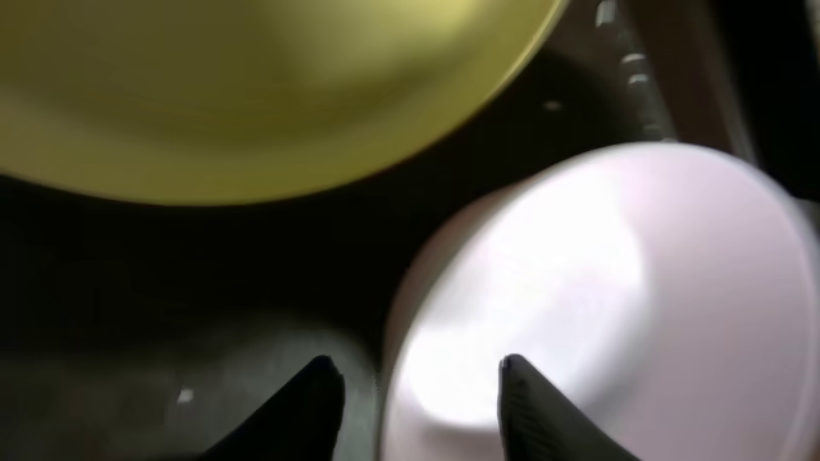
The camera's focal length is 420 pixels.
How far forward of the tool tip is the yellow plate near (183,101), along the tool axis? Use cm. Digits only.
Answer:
3.2
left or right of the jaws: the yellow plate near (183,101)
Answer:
left
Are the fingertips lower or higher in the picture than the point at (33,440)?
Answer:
higher
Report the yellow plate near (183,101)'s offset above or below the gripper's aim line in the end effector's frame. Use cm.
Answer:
5.6 up
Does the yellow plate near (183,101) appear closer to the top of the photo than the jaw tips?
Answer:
yes
